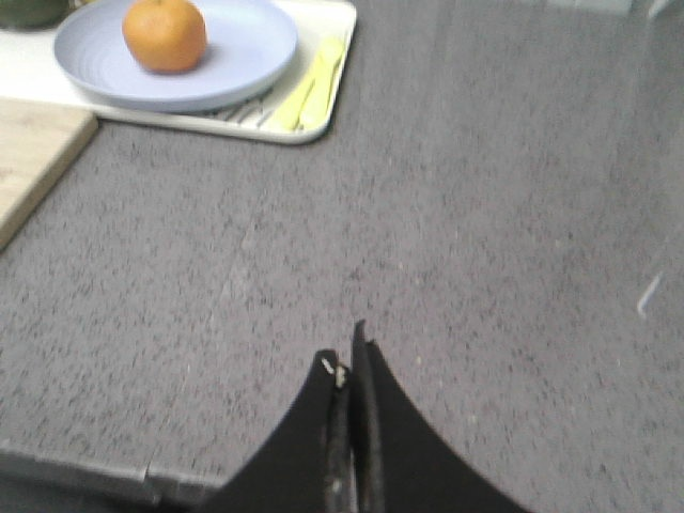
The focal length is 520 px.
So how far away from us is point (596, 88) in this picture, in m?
0.539 m
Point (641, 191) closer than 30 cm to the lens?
no
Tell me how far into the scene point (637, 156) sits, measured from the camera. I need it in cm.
46.5 cm
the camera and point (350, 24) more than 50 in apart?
no
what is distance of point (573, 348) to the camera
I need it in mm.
325 mm
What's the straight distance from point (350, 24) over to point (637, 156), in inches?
12.9 in
